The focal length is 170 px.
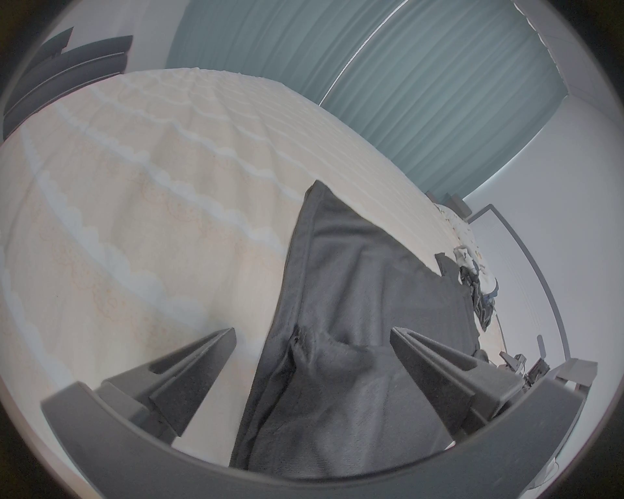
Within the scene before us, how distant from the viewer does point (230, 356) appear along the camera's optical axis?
0.08m

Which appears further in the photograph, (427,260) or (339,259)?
(427,260)

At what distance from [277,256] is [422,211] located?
0.74 meters

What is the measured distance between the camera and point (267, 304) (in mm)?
109

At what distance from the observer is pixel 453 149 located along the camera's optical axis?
112.2 cm

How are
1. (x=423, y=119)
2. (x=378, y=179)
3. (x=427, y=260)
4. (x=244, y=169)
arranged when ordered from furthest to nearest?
1. (x=423, y=119)
2. (x=378, y=179)
3. (x=427, y=260)
4. (x=244, y=169)

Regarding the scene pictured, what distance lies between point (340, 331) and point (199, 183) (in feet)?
0.56

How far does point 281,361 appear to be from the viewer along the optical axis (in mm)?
89

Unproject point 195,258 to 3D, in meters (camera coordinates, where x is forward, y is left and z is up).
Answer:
(0.097, 0.076, -0.006)

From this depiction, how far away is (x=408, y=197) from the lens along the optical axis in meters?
0.61

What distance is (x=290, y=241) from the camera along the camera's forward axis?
0.485 ft

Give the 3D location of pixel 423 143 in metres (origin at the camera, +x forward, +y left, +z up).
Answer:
(1.157, -0.980, 0.930)

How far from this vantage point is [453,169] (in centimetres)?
126.5

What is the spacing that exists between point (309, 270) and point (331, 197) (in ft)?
0.38

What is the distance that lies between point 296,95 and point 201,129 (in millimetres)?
948

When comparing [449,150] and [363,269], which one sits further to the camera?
[449,150]

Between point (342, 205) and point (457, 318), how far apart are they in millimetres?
358

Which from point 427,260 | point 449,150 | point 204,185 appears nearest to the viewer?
point 204,185

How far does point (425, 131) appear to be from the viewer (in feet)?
3.53

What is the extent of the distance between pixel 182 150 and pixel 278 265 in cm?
15.5

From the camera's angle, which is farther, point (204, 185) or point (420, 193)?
point (420, 193)

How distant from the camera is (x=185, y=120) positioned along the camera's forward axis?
15.5cm

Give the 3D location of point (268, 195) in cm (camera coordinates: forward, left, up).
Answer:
(16.4, 4.3, 5.4)
